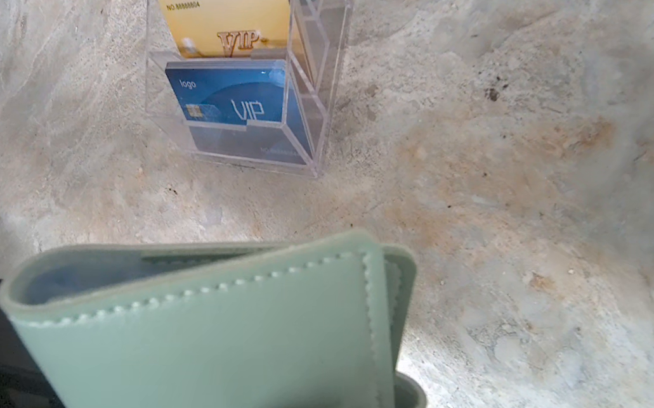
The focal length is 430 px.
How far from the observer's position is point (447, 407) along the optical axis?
20.9 centimetres

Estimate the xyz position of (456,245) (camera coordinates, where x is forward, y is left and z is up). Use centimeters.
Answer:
(21.5, -6.1, -1.9)

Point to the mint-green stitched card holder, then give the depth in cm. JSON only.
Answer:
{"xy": [209, 363], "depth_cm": 7.9}

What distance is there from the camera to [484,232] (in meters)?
0.210

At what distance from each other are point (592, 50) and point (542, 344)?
0.122 metres

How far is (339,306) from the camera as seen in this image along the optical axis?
7.5 centimetres

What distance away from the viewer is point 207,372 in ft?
0.262

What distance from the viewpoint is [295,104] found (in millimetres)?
217

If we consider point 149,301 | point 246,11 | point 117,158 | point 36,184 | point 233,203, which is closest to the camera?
point 149,301

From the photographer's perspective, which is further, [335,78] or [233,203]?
[233,203]

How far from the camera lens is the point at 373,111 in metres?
0.239

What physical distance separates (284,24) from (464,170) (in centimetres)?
11.2

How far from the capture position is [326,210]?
24.6cm

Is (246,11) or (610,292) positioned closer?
(610,292)

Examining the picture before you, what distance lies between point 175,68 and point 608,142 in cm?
21.8

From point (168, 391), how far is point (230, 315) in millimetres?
24

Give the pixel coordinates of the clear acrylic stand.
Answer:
[328, 14]

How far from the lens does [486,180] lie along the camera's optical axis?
0.696 ft

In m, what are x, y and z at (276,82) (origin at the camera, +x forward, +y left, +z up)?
(0.216, 0.027, 0.057)
